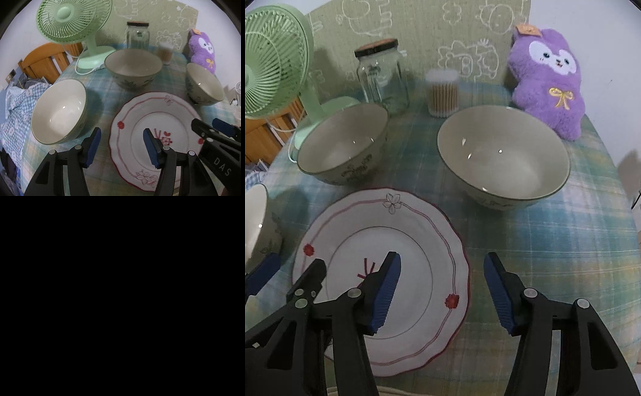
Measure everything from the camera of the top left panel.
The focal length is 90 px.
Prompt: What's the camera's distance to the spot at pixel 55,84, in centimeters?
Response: The camera is 15.2 cm from the spot at pixel 55,84.

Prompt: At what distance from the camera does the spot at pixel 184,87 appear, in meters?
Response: I'd estimate 0.221 m.

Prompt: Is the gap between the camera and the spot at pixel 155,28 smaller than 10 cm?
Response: nope

